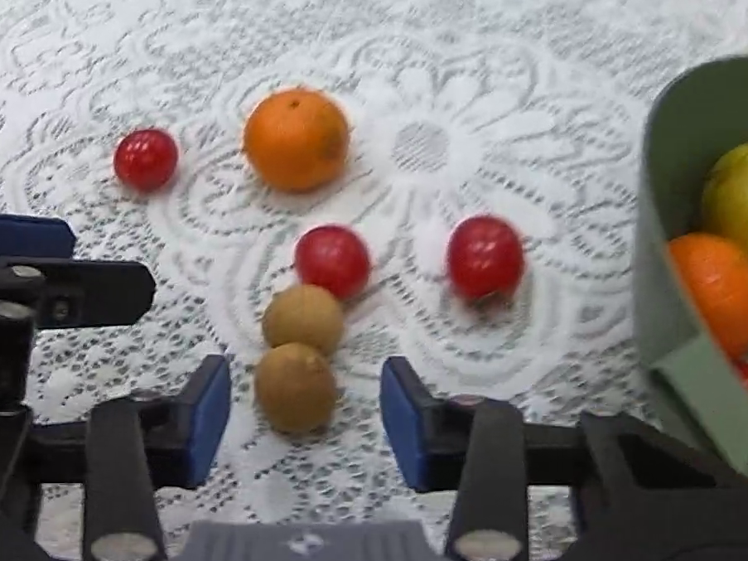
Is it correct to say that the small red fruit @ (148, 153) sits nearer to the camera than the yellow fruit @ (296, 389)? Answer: No.
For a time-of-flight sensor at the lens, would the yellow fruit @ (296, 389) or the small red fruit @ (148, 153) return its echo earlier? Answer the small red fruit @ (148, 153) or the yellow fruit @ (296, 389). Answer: The yellow fruit.
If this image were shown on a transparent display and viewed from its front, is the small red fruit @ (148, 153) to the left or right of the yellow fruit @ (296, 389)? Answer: Left.
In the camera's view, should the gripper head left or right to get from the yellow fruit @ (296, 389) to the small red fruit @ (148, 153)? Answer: Left.
